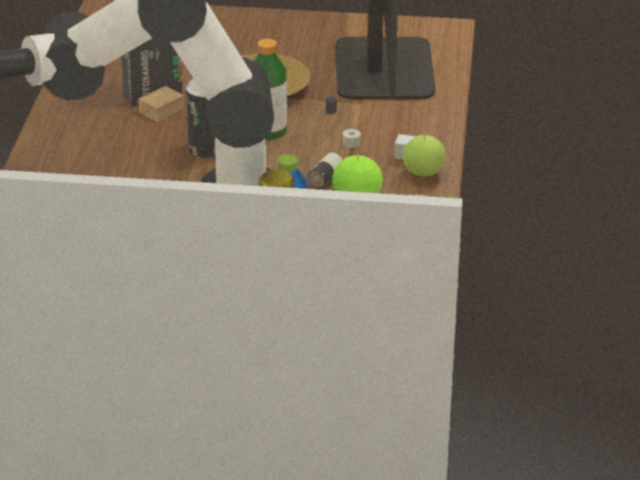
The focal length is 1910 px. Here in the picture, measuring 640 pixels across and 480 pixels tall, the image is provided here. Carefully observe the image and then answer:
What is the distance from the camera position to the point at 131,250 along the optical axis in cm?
262.3

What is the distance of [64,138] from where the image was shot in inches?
124.01

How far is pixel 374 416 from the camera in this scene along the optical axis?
2735 millimetres

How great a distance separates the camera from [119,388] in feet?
9.045

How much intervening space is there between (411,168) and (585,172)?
57.95 inches

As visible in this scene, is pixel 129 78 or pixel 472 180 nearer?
pixel 129 78

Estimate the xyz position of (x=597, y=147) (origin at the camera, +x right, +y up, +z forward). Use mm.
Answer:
(658, 219, 4524)

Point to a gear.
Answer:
[351, 138]

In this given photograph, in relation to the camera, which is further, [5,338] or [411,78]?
[411,78]

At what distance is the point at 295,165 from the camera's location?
2846 mm

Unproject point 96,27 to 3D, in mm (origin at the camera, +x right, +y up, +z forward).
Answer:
(-334, 318, 2851)

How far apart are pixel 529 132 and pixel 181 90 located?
150.9cm

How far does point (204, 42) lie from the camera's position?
2.790 m

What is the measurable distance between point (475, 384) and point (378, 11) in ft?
2.805

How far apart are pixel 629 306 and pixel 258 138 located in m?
1.364

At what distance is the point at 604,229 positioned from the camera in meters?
4.224

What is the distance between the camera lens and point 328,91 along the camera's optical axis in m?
3.291

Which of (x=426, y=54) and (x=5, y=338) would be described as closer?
(x=5, y=338)

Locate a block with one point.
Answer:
[161, 104]
